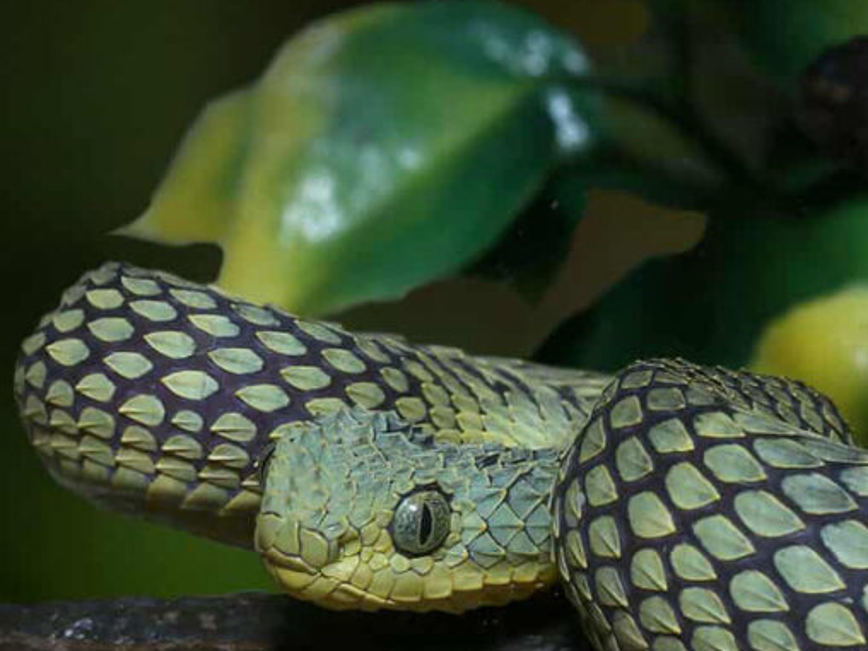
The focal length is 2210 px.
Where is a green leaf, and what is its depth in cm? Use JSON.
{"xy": [410, 158], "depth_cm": 24.3}
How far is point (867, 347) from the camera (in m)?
0.233
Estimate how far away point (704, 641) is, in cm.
14.9
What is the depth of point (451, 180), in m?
0.243
